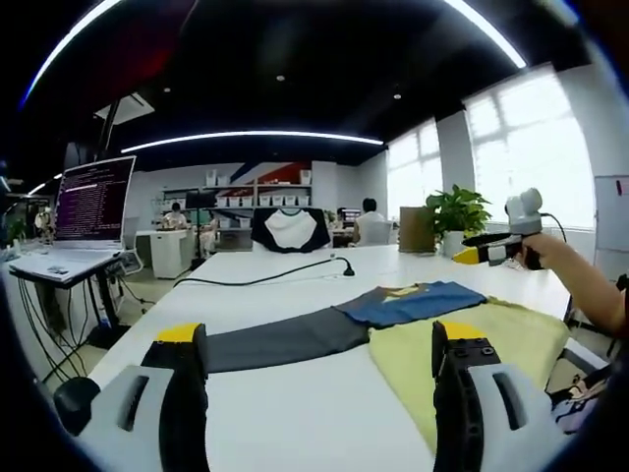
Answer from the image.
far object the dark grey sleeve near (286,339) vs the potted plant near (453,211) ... The potted plant
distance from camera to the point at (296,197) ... 17.1 ft
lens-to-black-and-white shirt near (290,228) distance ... 4.1 ft
